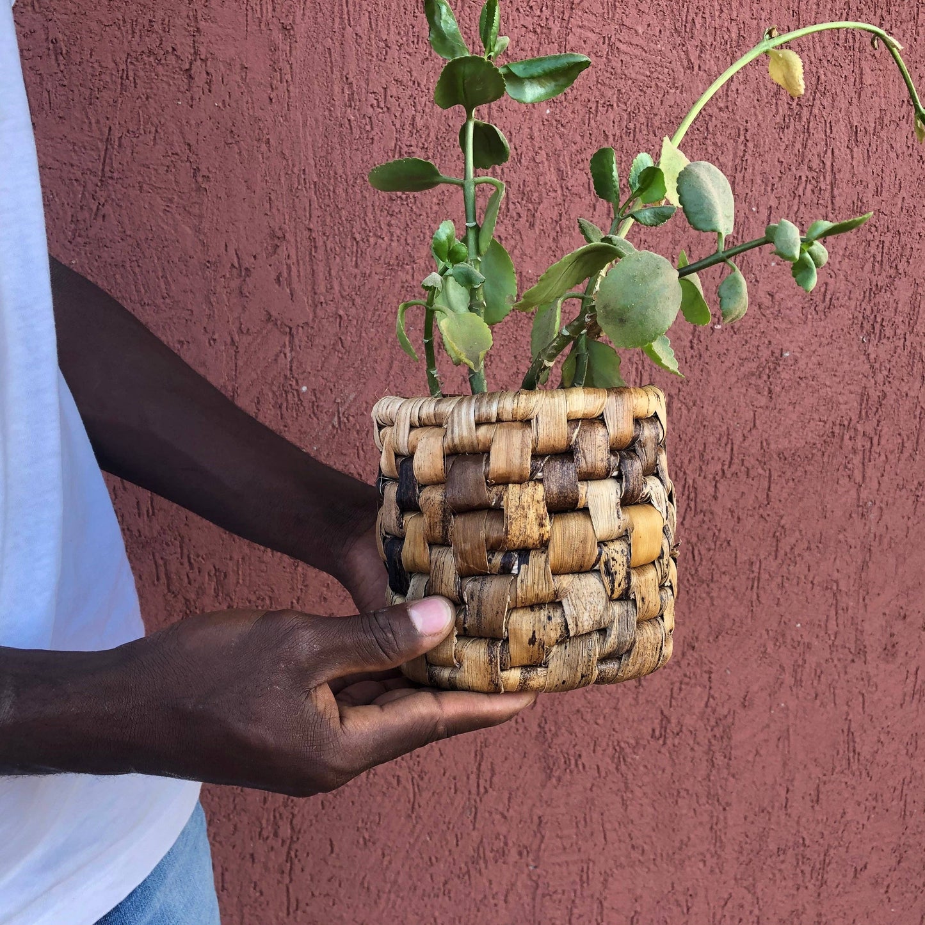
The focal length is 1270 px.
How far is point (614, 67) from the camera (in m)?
0.831
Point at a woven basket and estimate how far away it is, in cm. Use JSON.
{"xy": [534, 533], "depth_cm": 56.0}
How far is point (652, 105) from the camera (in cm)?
83.7
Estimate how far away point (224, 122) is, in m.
0.827
